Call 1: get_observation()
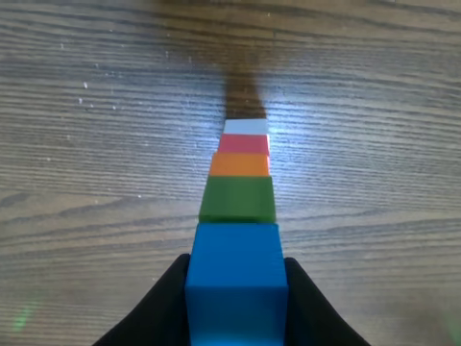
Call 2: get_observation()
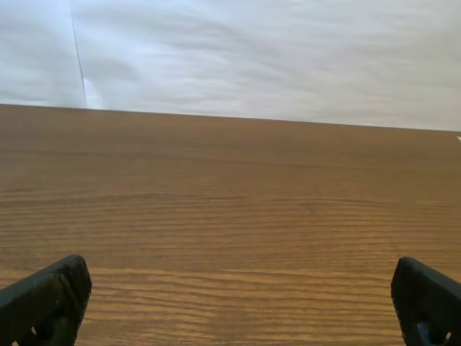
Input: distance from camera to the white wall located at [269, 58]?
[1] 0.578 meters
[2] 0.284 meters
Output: 1
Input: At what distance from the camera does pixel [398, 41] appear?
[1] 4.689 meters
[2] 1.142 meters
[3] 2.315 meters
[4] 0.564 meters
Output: 4
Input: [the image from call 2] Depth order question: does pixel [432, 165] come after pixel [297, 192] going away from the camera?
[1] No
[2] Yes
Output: 2
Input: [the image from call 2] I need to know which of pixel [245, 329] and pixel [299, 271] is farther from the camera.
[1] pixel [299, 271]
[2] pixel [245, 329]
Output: 1
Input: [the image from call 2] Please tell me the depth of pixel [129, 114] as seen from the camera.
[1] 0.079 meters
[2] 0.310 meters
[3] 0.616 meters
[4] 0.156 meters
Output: 3
